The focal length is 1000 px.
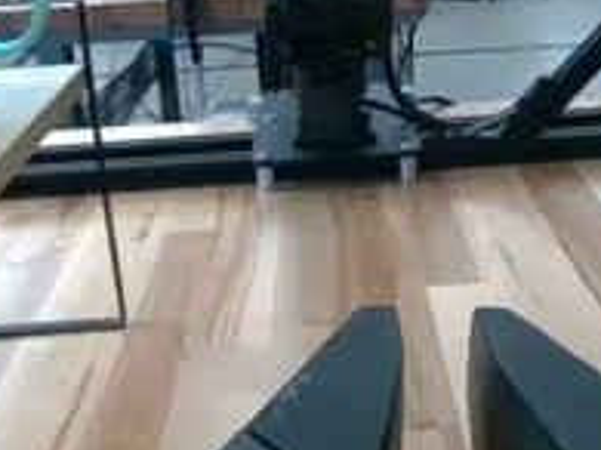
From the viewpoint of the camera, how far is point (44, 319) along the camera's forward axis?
590 mm

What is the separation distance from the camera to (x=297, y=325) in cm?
55.5

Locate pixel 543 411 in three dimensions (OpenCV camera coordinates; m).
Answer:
(0.020, 0.015, 0.079)

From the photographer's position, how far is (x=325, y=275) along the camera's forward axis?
24.17 inches

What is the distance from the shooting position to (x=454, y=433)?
1.464ft

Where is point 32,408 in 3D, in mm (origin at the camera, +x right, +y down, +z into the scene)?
(-130, 89, 498)

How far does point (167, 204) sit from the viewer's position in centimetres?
75.8

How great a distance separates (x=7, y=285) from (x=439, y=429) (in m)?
0.313

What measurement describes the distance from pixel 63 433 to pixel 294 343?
0.128 meters

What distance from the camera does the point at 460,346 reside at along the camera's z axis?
51.7 centimetres

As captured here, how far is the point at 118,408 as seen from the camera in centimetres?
49.1

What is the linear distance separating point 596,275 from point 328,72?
0.914 feet

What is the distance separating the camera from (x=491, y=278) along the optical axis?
589 mm

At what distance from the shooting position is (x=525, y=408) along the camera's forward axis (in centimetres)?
8.2

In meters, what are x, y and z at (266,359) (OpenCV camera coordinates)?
(-0.017, 0.069, 0.524)
